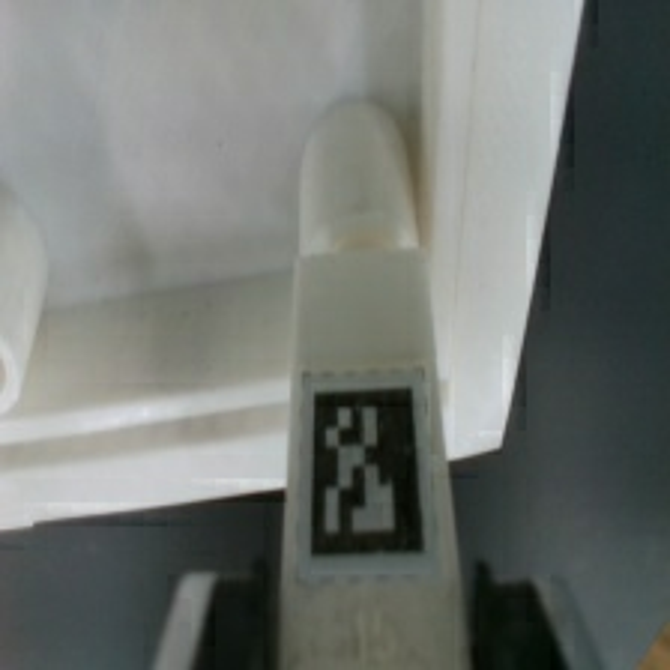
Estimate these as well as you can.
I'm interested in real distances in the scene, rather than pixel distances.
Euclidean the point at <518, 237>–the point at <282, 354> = 7 cm.
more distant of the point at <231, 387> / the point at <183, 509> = The point at <183, 509>.
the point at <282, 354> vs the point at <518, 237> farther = The point at <282, 354>.
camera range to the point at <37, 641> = 30 cm.
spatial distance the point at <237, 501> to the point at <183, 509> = 3 cm.
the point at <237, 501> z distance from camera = 23 cm.
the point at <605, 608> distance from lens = 32 cm.
